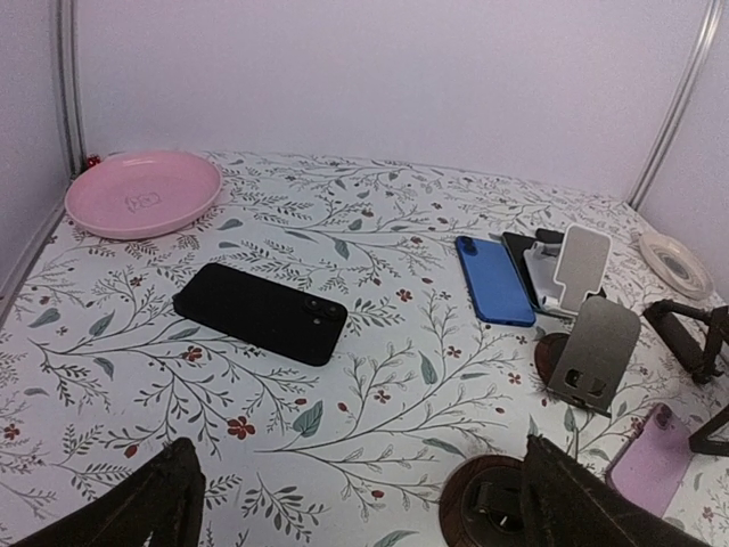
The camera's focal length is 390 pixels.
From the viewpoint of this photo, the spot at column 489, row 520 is 20.7 centimeters away.
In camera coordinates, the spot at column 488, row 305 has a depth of 39.0 centimeters.
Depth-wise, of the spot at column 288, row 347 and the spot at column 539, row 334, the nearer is the spot at column 288, row 347.
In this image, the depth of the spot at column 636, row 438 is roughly 28.4 centimeters.
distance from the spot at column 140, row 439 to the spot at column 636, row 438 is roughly 42.3 centimeters
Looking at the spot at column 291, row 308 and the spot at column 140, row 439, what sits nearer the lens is the spot at column 140, row 439.
